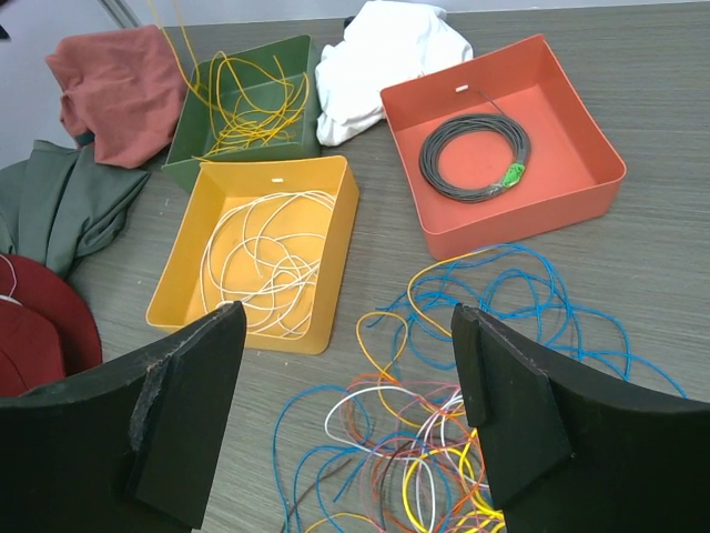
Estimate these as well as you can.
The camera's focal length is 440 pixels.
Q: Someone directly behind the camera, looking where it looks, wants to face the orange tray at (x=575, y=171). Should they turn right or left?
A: right
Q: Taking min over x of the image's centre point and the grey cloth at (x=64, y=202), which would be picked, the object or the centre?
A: the object
